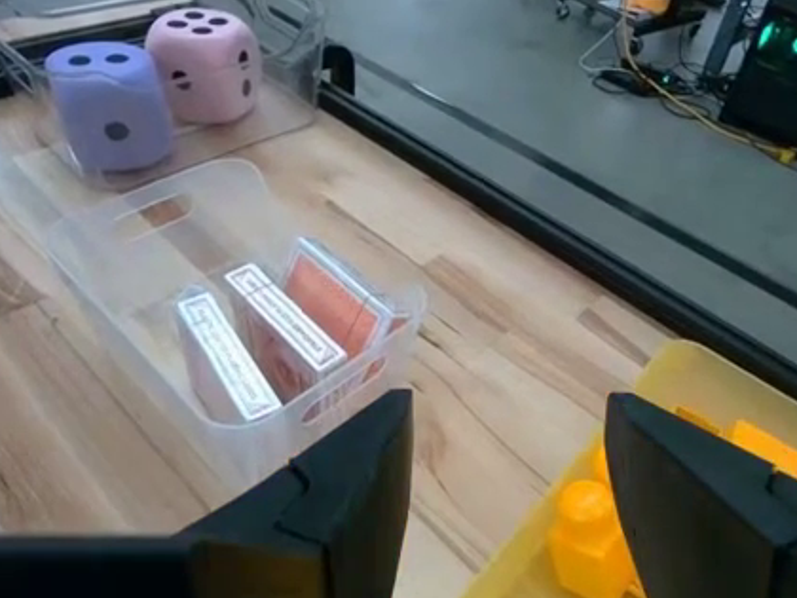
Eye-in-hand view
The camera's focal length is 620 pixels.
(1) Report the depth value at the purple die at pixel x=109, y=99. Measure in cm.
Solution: 48.3 cm or so.
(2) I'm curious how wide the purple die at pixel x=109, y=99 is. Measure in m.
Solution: Maybe 0.081 m.
